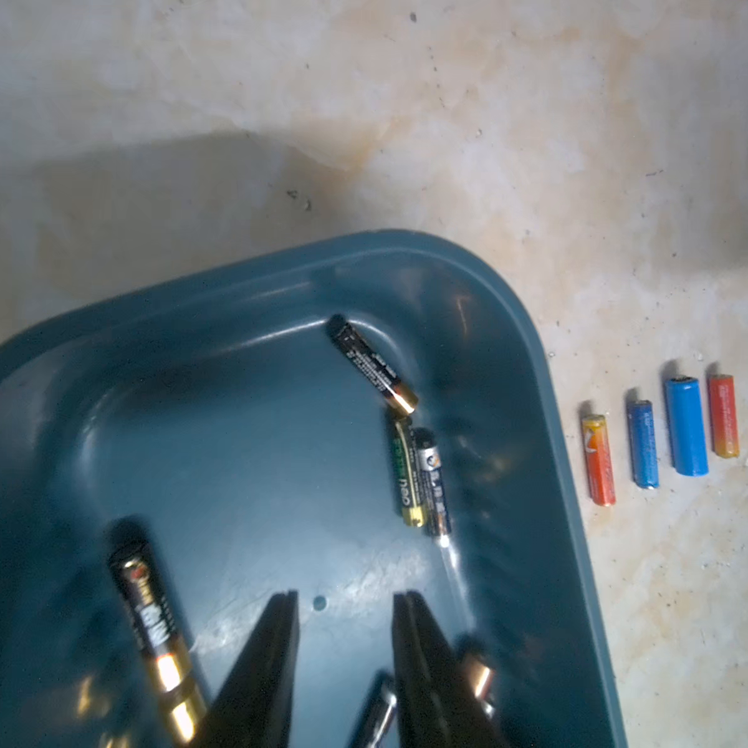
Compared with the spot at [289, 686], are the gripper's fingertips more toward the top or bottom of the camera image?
top

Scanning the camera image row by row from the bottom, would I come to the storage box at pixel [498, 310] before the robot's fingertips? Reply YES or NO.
NO

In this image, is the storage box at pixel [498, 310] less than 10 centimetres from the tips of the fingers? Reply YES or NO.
YES

